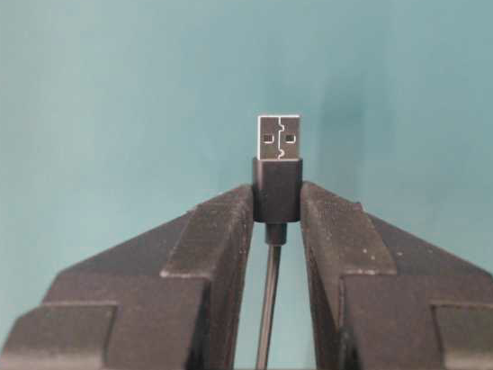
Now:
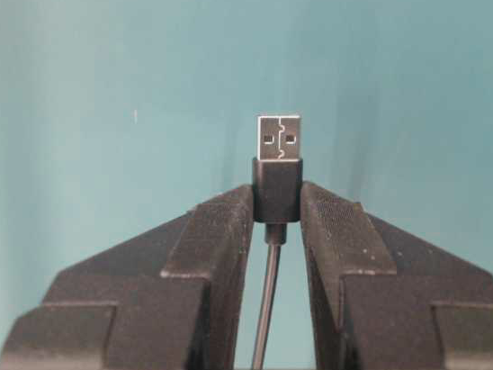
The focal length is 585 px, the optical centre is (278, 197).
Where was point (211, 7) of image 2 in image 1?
out of view
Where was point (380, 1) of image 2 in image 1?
out of view
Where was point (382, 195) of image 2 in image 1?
out of view
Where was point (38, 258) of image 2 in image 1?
[43, 49]
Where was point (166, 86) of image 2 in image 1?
out of view
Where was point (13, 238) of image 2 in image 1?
[16, 22]
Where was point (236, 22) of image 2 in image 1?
out of view
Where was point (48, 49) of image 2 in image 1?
out of view
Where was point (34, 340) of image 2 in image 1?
on the gripper
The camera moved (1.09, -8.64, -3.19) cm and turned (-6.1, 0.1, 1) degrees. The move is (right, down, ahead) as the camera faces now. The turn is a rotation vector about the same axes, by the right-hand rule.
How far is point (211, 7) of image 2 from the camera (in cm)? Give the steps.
Match in image 1: out of view, so can't triangulate
Estimated depth ≈ 18.8 cm
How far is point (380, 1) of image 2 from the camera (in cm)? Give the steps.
Match in image 1: out of view, so can't triangulate
Estimated depth ≈ 19.1 cm
